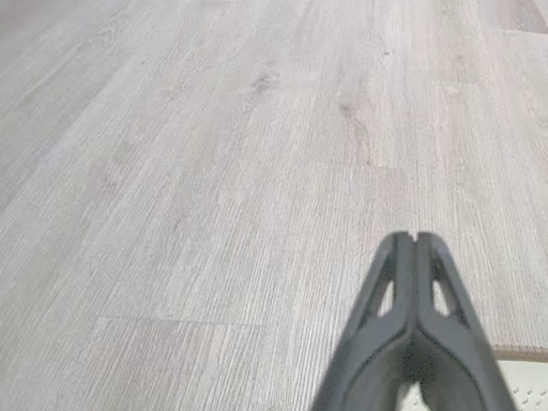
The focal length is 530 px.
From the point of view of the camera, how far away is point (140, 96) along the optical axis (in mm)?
1001

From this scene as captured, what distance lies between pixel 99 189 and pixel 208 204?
0.510 ft

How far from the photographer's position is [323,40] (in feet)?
3.788

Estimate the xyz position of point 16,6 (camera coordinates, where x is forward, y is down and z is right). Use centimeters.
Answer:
(128.1, -42.7, -53.7)

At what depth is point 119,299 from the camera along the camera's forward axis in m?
0.683

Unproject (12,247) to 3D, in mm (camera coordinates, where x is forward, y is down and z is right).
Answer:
(758, 51, -314)

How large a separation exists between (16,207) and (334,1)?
2.827 feet

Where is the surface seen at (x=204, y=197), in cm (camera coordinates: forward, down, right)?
(80.2, -1.3, -9.3)

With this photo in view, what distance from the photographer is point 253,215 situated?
30.23 inches

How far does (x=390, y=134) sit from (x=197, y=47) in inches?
18.20

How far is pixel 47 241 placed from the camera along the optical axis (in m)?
0.762

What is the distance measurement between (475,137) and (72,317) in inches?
25.64

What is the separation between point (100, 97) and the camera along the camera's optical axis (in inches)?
39.53

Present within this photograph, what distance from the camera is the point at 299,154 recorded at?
86.2cm

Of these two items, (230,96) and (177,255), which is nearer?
(177,255)

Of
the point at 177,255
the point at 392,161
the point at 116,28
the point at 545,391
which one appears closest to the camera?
the point at 545,391

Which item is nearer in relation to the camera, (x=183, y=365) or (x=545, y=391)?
(x=545, y=391)

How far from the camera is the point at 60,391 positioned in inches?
23.80

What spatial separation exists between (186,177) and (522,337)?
52.4cm

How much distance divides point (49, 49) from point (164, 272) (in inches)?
25.15

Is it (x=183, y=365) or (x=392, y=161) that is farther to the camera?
(x=392, y=161)

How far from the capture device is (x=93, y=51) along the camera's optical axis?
3.698 ft

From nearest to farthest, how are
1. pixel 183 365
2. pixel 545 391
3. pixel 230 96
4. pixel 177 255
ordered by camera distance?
pixel 545 391 → pixel 183 365 → pixel 177 255 → pixel 230 96
